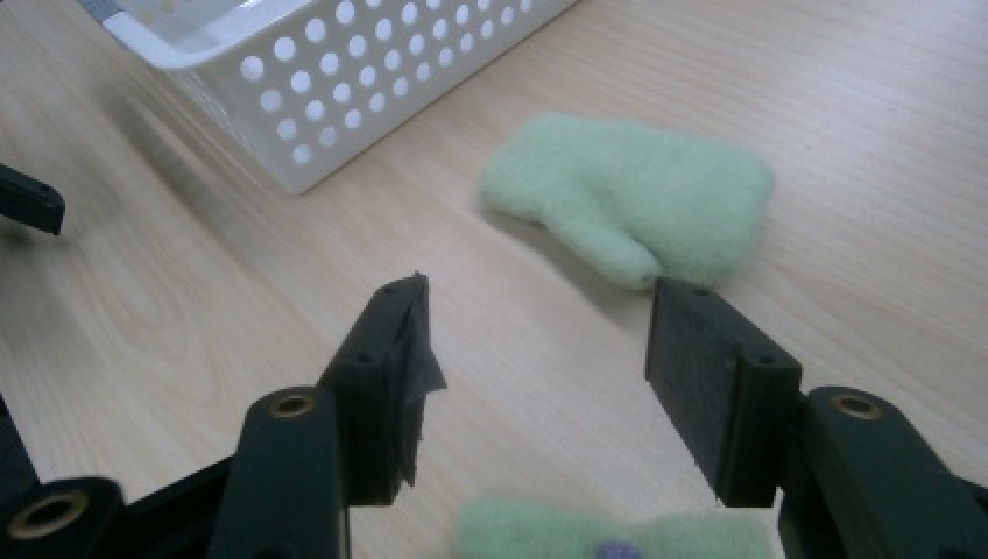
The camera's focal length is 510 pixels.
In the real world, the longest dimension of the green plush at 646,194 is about 0.12 m.
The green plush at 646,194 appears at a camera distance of 0.21 m.
